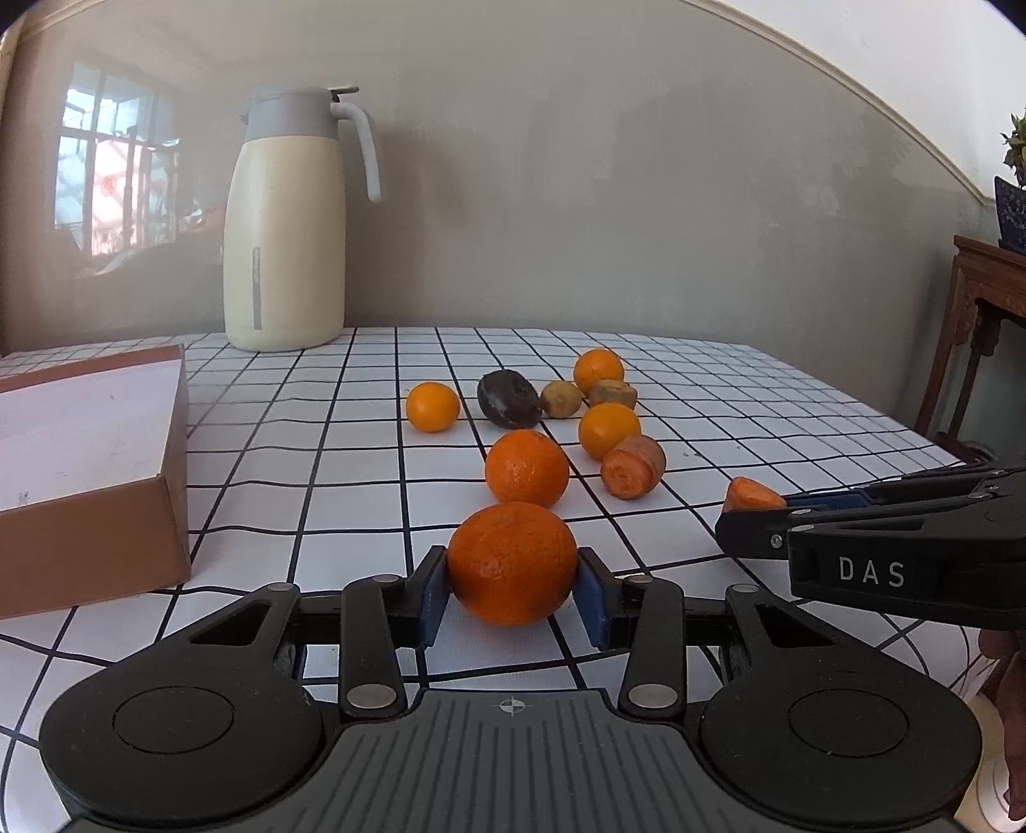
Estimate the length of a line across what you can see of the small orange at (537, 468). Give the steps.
Real size ≈ 3.9 cm
Edges: (485, 462), (569, 472)
Size in pixels = √((569 - 485)² + (472 - 462)²) = 85 px
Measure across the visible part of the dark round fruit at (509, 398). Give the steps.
Real size ≈ 4.0 cm
Edges: (478, 398), (539, 398)
Size in pixels = 539 - 478 = 61 px
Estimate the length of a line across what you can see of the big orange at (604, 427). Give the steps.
Real size ≈ 3.6 cm
Edges: (581, 444), (631, 409)
Size in pixels = √((631 - 581)² + (444 - 409)²) = 61 px
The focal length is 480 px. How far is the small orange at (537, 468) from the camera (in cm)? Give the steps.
Distance from the camera = focal length · real size / size in pixels = 480 · 3.9 / 85 = 22.0 cm
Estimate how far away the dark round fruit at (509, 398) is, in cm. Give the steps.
Distance from the camera = focal length · real size / size in pixels = 480 · 4.0 / 61 = 31.5 cm
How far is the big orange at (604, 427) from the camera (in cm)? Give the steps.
Distance from the camera = focal length · real size / size in pixels = 480 · 3.6 / 61 = 28.3 cm
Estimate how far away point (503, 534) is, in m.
0.133
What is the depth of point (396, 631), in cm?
9.9
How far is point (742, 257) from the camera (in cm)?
64.7
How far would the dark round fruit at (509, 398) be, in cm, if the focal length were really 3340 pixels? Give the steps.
Distance from the camera = focal length · real size / size in pixels = 3340 · 4.0 / 61 = 219.0 cm
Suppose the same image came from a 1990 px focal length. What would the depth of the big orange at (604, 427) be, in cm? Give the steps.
Distance from the camera = focal length · real size / size in pixels = 1990 · 3.6 / 61 = 117.4 cm
